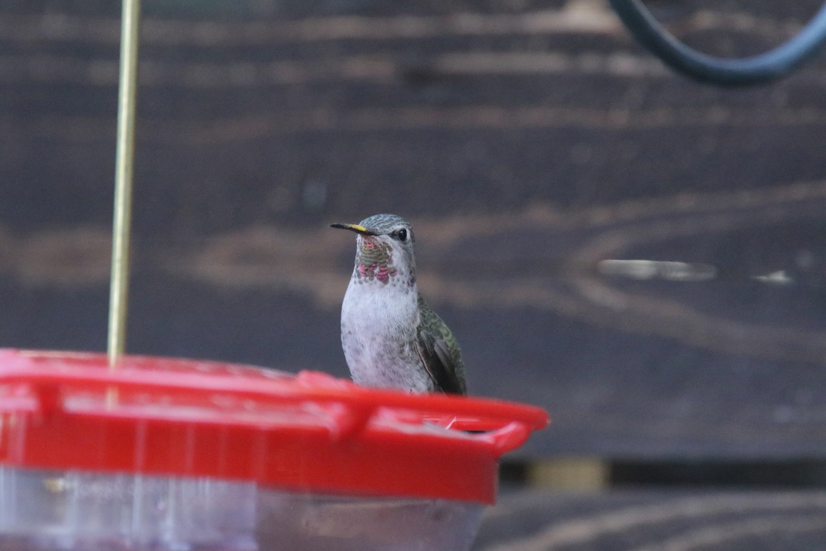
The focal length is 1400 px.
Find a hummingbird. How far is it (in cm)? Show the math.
Position in the image: (394, 316)
Endpoints: (364, 219), (417, 390)
Size in the image = sqrt((417 - 364)^2 + (390 - 219)^2) = 179 px
Real size ≈ 5.8 cm
Distance = focal length * real size / size in the image = 1400 * 5.8 / 179 = 45.4 cm
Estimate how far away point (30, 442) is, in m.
0.306
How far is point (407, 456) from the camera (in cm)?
32.7
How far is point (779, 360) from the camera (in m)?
0.616
